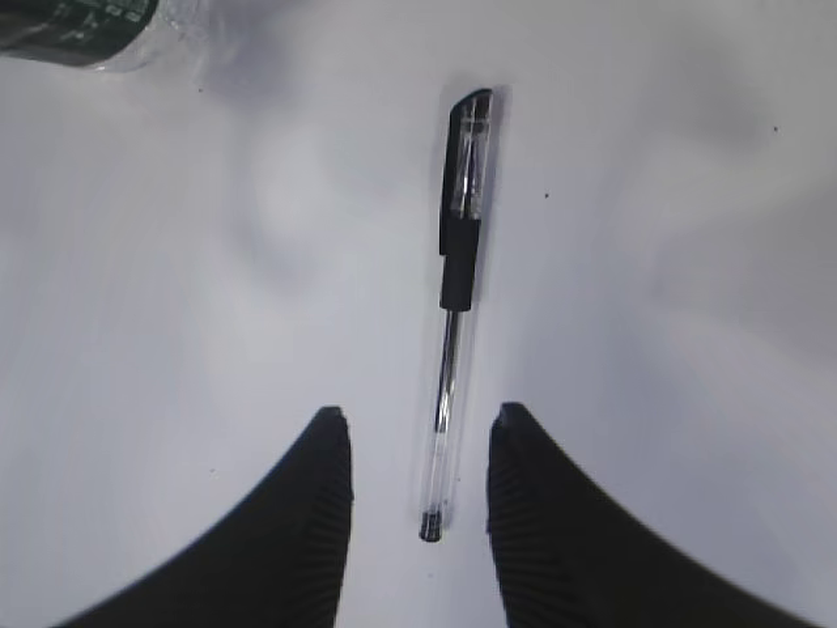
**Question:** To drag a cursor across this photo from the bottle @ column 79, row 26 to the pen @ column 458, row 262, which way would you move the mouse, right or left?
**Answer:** Right.

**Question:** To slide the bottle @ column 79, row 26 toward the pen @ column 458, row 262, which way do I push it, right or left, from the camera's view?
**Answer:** Right.

